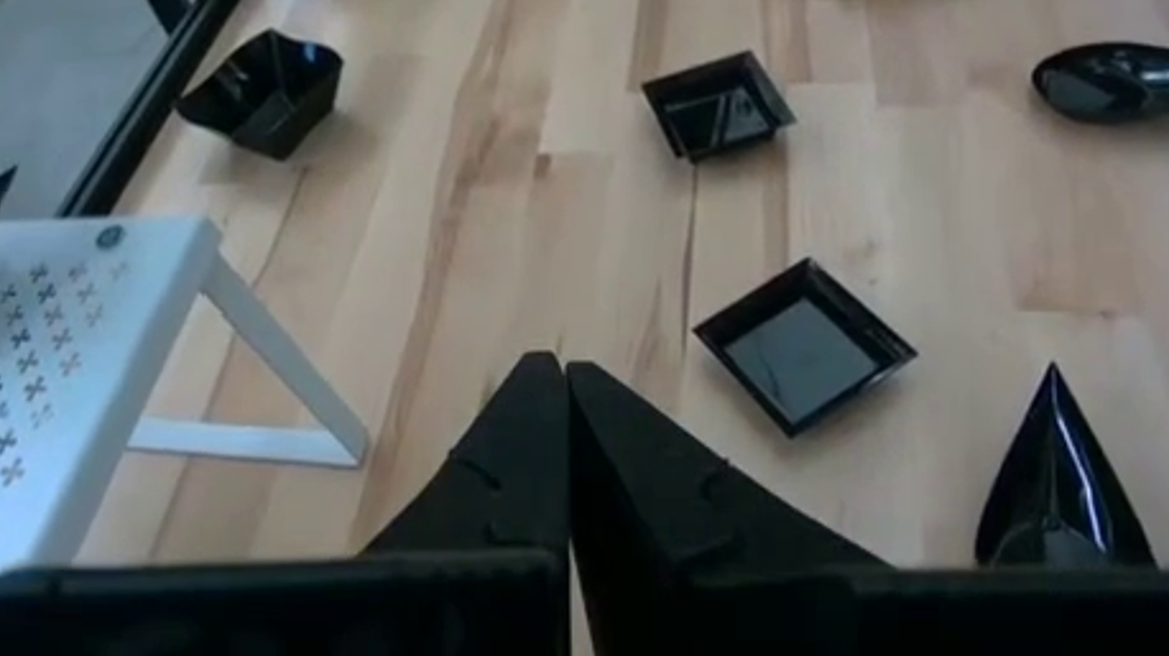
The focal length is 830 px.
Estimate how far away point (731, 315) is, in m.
0.348
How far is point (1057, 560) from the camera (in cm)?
26.6
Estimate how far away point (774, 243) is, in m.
0.382
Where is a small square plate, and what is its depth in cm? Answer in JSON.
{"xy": [800, 340], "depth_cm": 34.0}
